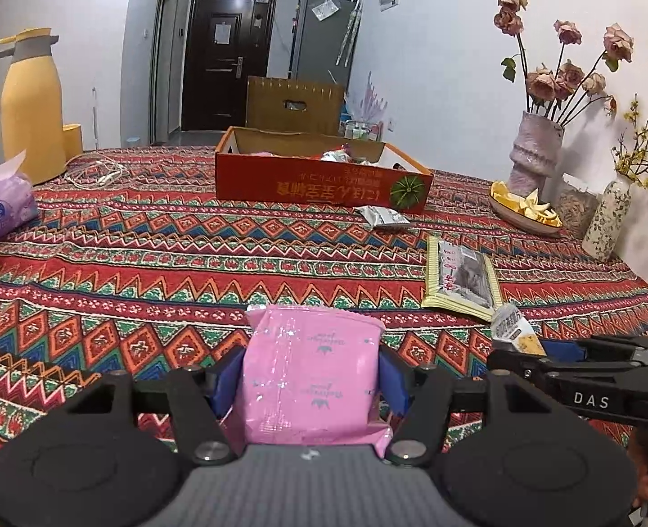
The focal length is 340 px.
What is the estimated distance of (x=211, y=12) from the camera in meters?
3.501

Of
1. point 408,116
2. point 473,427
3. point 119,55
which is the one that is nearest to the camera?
point 473,427

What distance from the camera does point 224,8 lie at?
11.527 ft

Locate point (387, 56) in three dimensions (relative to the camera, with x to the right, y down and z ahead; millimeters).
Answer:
(445, -1423, 1967)

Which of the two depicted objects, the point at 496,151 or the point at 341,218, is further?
the point at 496,151

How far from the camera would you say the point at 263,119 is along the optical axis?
48.52 inches

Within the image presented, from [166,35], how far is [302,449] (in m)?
4.387

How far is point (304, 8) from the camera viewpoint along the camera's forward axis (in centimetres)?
240.6

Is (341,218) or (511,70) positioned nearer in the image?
(341,218)

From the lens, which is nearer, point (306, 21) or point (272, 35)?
point (306, 21)

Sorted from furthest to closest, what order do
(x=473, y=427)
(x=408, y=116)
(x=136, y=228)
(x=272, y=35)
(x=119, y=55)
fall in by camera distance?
(x=272, y=35), (x=119, y=55), (x=408, y=116), (x=136, y=228), (x=473, y=427)

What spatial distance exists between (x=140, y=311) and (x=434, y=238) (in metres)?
0.356

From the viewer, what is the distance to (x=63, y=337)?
0.201 meters

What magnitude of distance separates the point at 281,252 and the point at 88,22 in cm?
298.9

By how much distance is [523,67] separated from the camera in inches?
24.21

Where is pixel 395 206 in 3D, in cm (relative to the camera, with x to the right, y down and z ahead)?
(11.2, -8.9, 51.3)

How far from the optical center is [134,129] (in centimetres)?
263.2

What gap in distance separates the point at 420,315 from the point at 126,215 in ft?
1.237

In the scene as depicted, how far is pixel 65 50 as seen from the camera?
5.665 ft

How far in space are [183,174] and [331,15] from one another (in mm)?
2884

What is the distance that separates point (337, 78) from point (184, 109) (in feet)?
8.434

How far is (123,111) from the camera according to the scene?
2.267 m

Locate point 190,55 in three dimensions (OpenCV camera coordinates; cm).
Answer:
(-184.4, -293.8, 378.4)
